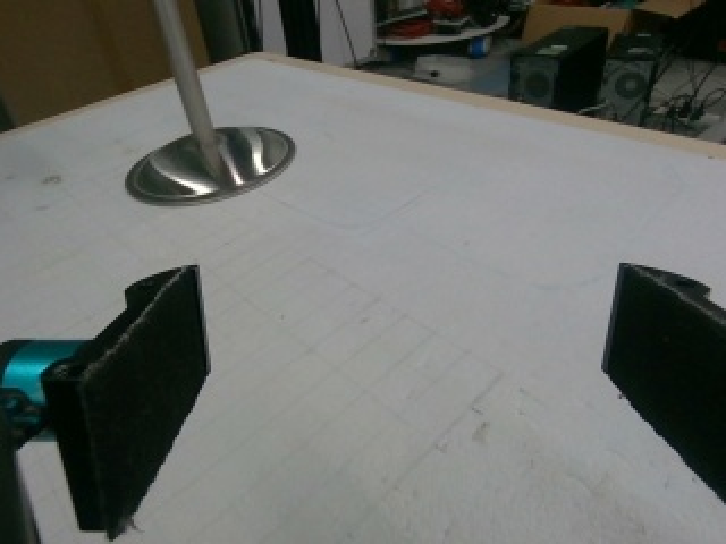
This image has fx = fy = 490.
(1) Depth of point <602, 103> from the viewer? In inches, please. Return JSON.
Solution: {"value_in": 62.3}
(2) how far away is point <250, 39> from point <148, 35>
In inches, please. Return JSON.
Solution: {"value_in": 20.8}
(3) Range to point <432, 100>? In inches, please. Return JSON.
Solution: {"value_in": 19.6}
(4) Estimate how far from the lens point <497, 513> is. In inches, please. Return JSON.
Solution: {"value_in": 6.7}
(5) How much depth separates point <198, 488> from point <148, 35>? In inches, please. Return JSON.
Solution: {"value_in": 63.7}
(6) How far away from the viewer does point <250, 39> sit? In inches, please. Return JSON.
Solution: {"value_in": 61.1}
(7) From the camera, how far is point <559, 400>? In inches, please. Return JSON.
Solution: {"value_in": 8.1}
